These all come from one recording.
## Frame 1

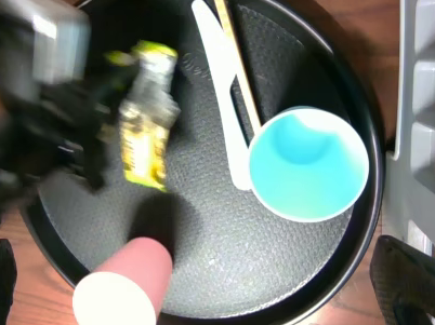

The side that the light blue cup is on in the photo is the right.
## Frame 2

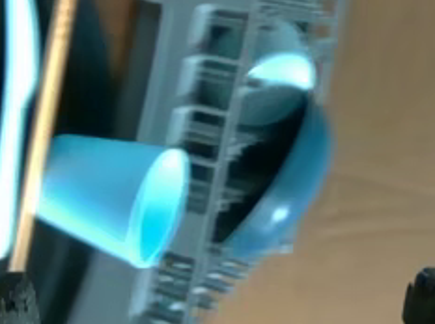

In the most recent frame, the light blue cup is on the left.
